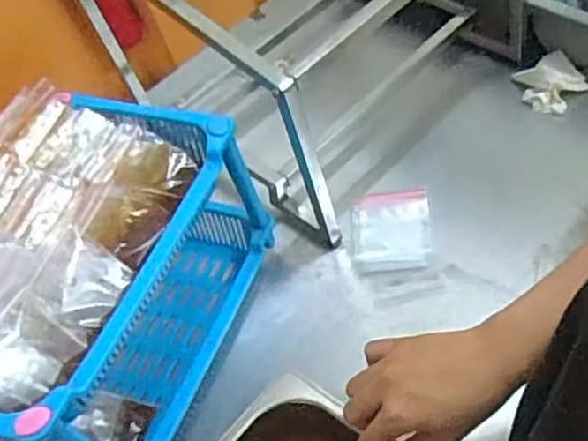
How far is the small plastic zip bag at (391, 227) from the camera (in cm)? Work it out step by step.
Edge pixels: (349, 232), (431, 232)
True size: about 9.0 cm
Size in the image = 431 - 349 = 82 px
Focal length: about 700 px
Distance = focal length * true size / size in the image = 700 * 9.0 / 82 = 76.8 cm
